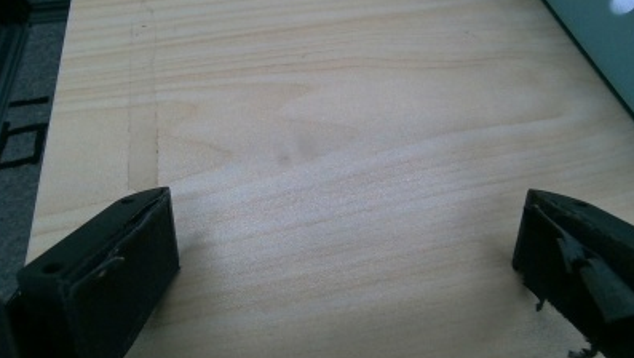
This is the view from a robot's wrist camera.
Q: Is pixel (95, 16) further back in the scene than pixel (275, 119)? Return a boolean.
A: true
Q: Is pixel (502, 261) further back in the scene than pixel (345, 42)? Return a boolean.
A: false
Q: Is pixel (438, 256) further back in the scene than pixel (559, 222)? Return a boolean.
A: true
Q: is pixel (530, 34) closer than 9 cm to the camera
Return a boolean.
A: false
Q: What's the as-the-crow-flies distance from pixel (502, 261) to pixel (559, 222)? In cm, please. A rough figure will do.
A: Best guess: 3 cm.
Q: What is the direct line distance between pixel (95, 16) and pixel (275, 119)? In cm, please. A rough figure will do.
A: Approximately 9 cm.
